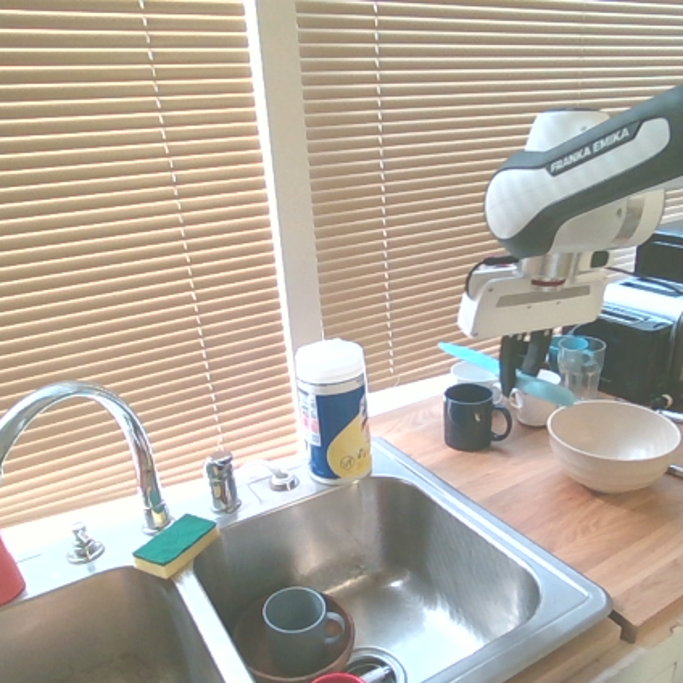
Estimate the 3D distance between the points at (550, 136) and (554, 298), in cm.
19.6
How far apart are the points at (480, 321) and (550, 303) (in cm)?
9.9
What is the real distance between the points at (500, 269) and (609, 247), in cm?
13.7
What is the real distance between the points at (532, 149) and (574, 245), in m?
0.141
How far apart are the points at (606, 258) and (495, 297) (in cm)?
14.8
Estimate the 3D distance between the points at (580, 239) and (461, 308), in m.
0.183
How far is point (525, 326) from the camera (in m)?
0.786
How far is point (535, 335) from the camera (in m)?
0.816
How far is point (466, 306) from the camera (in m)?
0.755
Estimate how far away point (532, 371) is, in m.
0.838
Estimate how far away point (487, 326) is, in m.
0.762
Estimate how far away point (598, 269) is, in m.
0.771
